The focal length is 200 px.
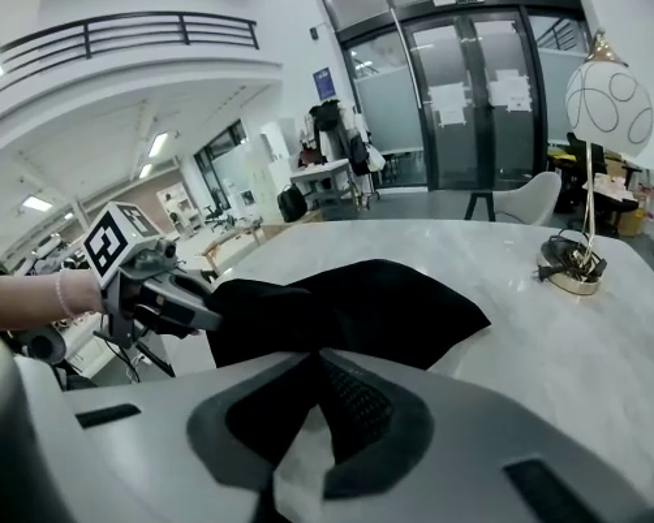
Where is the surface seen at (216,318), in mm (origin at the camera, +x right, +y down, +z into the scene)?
(-117, 62, 189)

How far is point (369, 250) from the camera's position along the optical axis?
0.50m

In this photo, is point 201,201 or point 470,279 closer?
point 470,279

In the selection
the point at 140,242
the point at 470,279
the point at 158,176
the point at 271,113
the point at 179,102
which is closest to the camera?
the point at 140,242

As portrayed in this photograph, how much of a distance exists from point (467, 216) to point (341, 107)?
2215 millimetres

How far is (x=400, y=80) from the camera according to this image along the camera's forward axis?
6.658ft

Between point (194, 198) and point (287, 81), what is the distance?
12.166 ft

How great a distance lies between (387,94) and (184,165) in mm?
4990

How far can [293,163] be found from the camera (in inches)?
115.72

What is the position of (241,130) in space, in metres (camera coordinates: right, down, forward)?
(-1.898, -2.939, 3.669)

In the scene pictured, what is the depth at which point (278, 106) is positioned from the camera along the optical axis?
276.3 cm

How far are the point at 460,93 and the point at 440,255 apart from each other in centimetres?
296.2

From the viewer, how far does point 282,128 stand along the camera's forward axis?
2.74 metres

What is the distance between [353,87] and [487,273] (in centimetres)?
335.3

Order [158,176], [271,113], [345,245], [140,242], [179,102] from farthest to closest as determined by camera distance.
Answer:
[158,176] > [271,113] > [179,102] > [345,245] > [140,242]

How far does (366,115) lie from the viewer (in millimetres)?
2578

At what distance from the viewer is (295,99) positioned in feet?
8.45

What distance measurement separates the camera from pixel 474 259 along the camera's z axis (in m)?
0.36

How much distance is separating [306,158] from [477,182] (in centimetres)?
257.5

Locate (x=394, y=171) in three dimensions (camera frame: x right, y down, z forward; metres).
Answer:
(1.116, -1.481, 2.977)

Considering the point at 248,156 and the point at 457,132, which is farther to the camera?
the point at 248,156

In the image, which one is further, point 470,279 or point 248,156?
point 248,156

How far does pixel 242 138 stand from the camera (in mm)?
3789
